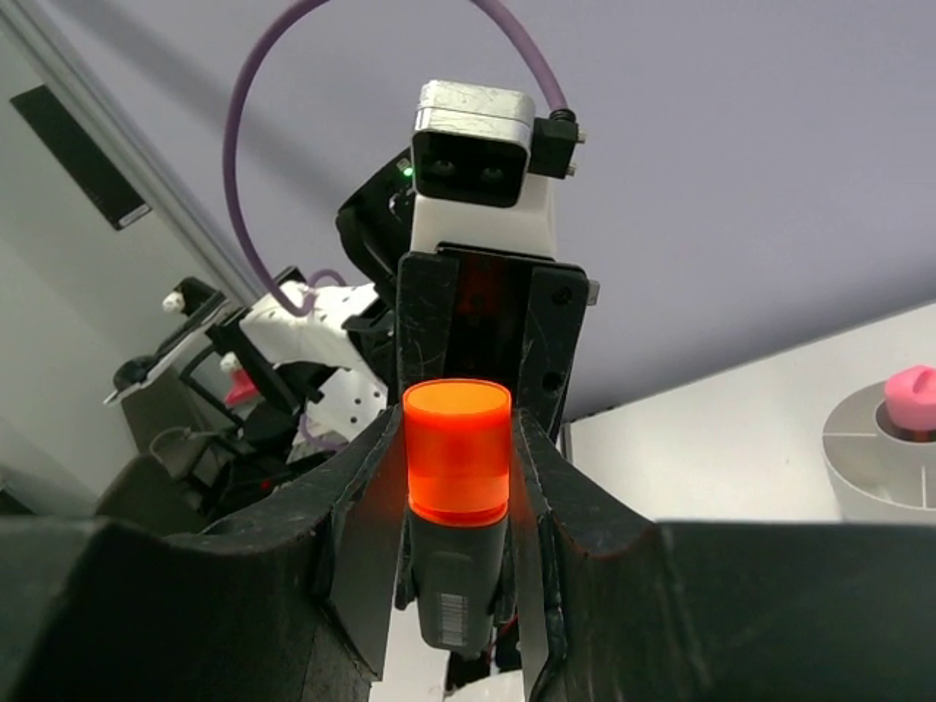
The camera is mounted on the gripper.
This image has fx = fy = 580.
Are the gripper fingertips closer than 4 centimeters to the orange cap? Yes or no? Yes.
